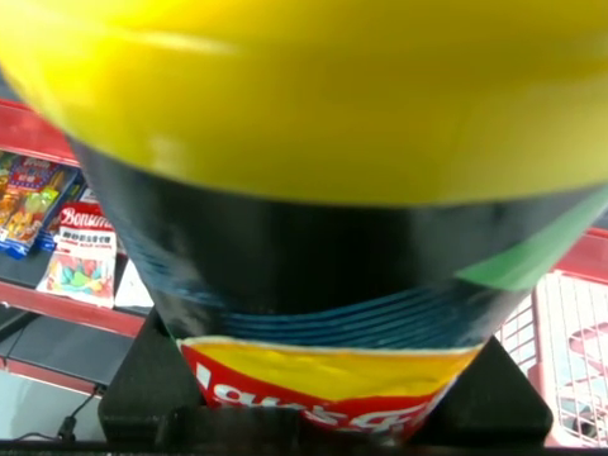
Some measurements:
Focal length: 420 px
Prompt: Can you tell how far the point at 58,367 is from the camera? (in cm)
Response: 93.0 centimetres

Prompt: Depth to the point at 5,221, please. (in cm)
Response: 65.5 centimetres

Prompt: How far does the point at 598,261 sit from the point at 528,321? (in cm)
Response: 22.2 centimetres

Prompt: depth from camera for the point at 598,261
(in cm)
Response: 30.4 centimetres

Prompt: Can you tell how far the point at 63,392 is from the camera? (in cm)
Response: 96.4 centimetres

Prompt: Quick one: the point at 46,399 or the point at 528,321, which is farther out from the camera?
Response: The point at 46,399

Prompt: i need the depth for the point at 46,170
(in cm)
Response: 71.5 centimetres

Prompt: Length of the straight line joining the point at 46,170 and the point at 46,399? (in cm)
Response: 59.2 centimetres

